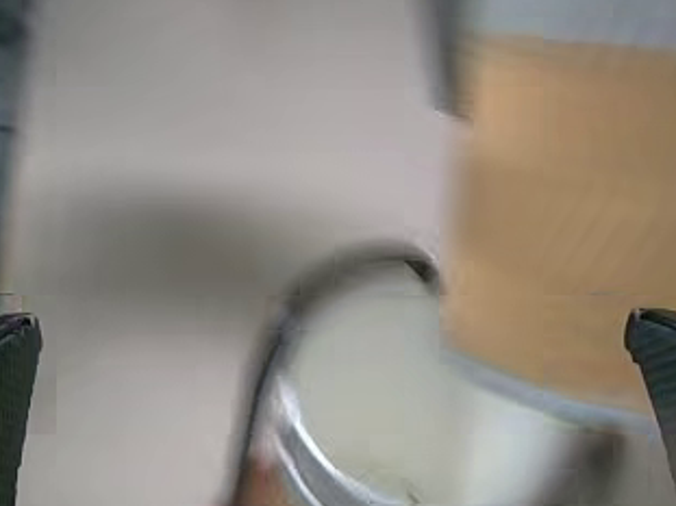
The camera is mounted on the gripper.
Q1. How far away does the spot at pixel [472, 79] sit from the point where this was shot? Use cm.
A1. about 16.8 centimetres

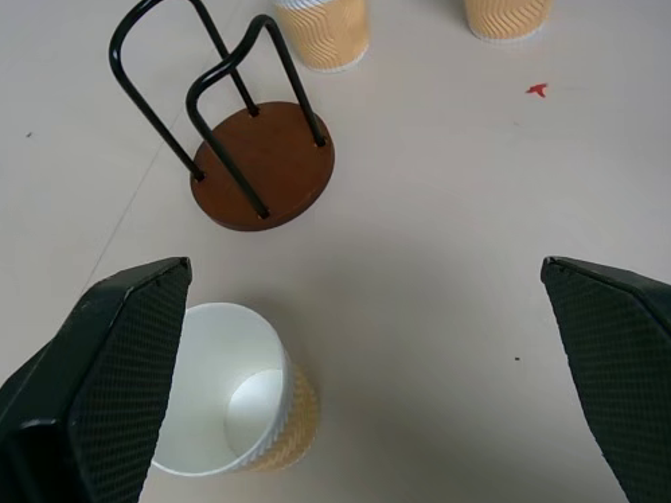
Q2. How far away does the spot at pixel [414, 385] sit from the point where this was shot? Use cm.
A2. about 28.7 centimetres

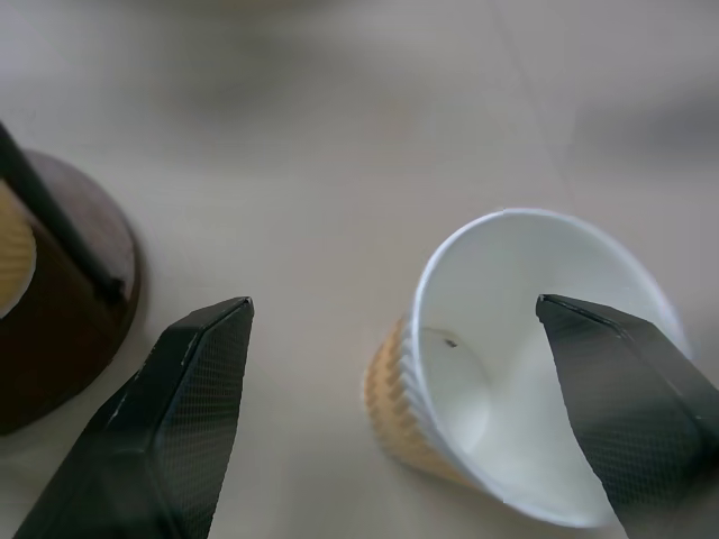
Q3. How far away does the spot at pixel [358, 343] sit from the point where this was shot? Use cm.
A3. about 18.6 centimetres

